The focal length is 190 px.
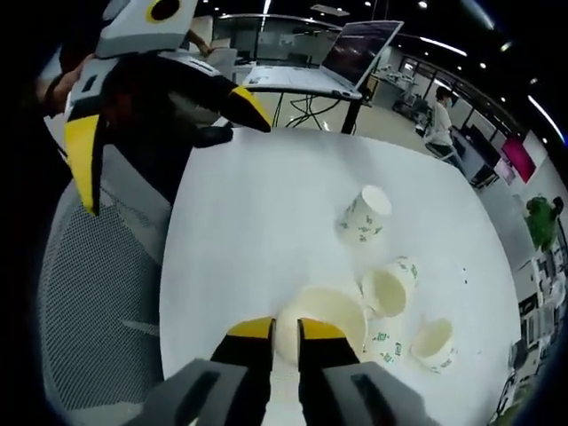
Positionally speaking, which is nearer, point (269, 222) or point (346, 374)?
point (346, 374)

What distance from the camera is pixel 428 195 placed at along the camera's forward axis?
1.371 feet

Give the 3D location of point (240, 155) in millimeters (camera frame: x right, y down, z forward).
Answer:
(-94, -154, 376)

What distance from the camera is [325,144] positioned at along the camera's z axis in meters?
0.450

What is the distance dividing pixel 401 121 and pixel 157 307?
4.900m

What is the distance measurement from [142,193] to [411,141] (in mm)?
3701

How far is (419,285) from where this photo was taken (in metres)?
0.261

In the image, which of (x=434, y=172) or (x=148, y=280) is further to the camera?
(x=434, y=172)

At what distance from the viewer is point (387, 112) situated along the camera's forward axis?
333.0 centimetres

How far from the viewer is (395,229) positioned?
0.322 metres

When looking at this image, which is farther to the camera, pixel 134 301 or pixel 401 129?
pixel 401 129

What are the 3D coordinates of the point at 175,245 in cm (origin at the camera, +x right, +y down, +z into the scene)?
(-16.3, 2.7, 24.5)

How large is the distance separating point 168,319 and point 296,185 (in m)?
0.304

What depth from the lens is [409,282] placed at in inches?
7.60

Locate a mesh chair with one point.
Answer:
[98,302]

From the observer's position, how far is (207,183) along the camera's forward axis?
32.1 cm

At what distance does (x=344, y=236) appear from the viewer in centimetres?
28.1

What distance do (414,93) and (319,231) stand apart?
5208 millimetres
